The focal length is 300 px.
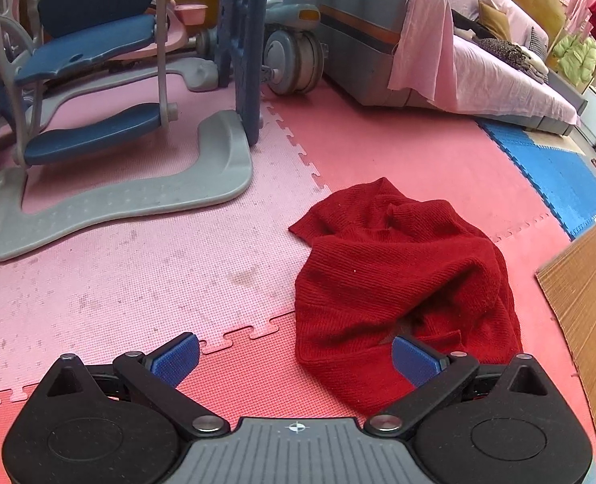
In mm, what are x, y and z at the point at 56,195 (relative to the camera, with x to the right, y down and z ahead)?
(-559, -119, 517)

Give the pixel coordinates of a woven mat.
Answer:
(591, 299)

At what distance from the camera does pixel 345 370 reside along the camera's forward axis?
0.400 meters

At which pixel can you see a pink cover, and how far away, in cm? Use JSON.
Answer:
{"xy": [482, 66], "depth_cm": 80.8}

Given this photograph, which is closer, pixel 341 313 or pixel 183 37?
pixel 341 313

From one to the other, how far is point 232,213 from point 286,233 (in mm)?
113

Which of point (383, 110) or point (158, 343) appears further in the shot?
point (383, 110)

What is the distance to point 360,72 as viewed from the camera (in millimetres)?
792

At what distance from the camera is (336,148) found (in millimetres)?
750

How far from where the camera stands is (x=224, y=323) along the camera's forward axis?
0.444m

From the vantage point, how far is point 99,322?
1.308 feet

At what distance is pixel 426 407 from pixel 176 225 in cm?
54.3

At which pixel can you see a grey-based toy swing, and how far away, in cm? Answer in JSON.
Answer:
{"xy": [141, 195], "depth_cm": 53.6}

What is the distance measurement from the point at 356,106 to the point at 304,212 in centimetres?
53.2

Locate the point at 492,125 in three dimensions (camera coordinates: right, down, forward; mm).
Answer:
(955, -593, 1162)

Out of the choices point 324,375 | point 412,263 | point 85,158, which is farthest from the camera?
point 85,158

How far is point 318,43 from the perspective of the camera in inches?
29.02

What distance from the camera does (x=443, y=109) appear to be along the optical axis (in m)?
0.937

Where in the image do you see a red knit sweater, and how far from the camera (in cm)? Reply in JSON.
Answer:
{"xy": [403, 275], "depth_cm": 46.4}

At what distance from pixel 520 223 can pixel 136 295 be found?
102.8 cm

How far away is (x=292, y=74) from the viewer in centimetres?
75.2
